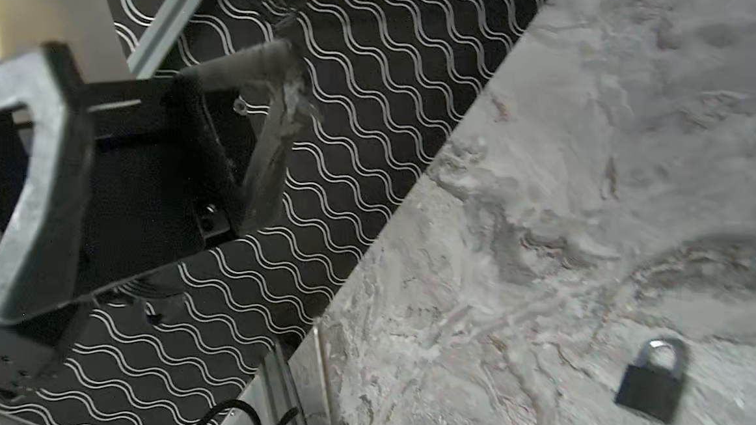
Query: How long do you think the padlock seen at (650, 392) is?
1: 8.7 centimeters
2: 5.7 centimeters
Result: 2
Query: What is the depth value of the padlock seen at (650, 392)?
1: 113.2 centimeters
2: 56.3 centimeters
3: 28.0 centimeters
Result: 3
